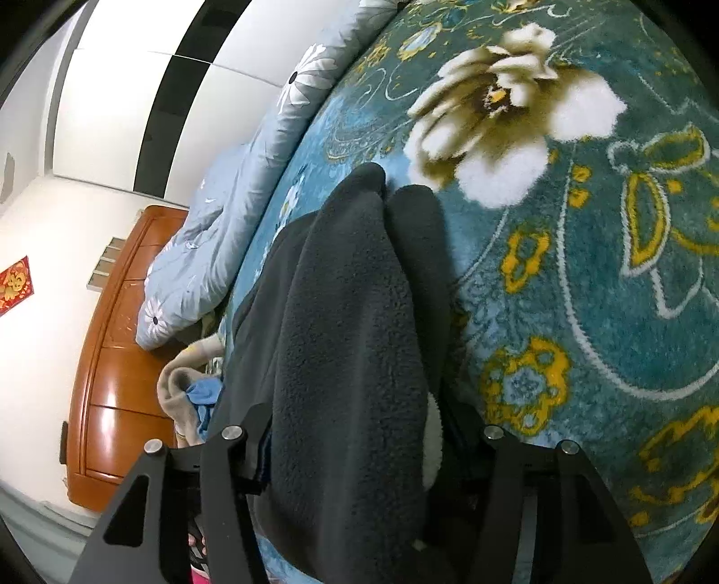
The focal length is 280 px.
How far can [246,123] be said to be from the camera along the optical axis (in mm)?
1346

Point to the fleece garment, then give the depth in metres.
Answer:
[350, 314], 0.100 metres

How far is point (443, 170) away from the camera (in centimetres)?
13.9

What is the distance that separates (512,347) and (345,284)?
0.070m

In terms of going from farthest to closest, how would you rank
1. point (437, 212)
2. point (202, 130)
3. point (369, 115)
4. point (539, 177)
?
point (202, 130) > point (369, 115) > point (437, 212) > point (539, 177)

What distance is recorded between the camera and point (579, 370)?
69 mm

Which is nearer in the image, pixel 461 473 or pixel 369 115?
pixel 461 473

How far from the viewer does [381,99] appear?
0.232m

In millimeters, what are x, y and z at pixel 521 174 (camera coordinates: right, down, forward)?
(73, -60, 96)

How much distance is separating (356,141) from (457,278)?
0.218 meters

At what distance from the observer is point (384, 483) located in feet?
0.205

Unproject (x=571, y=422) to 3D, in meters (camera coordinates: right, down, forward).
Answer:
(0.073, 0.039, 0.067)

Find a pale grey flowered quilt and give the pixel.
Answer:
[252, 188]

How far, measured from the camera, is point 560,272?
3.15 inches

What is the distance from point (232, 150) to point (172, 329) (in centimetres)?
109.5

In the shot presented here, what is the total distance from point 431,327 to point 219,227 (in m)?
0.832

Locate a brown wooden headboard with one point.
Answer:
(112, 360)

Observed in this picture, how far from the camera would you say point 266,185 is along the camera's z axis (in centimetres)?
54.6

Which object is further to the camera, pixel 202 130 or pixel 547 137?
pixel 202 130

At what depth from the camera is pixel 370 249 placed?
0.367 ft
